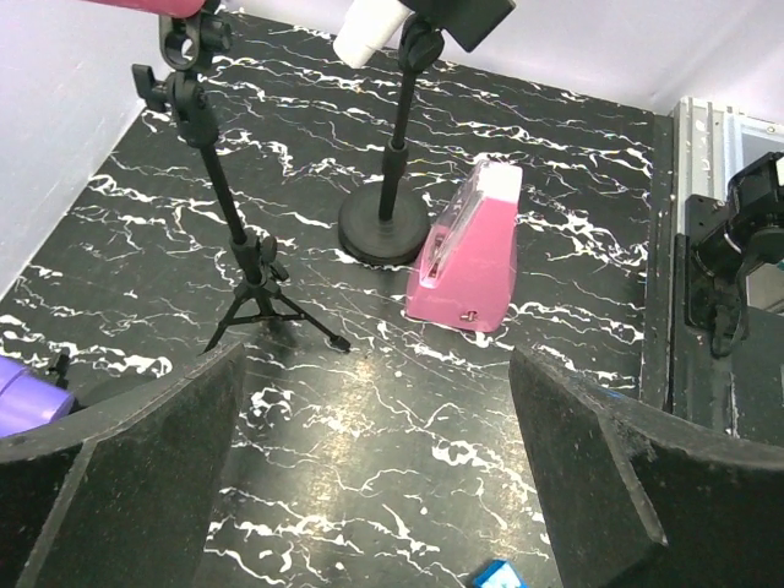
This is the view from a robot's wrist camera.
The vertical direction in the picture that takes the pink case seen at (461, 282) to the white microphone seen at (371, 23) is up.
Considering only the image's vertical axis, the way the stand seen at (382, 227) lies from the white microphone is down.
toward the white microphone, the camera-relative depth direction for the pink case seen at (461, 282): closer
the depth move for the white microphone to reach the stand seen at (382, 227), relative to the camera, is farther
